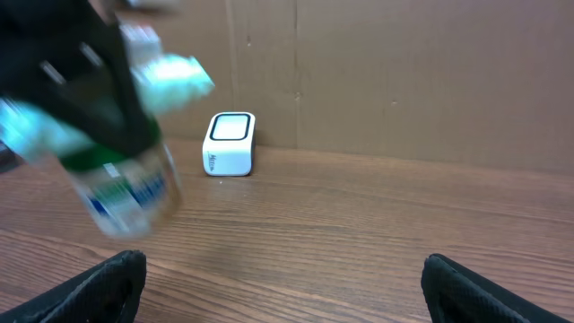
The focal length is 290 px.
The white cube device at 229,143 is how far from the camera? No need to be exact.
About 21 inches
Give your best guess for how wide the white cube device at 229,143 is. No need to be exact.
About 4 inches
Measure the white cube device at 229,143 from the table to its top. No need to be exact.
About 3 inches
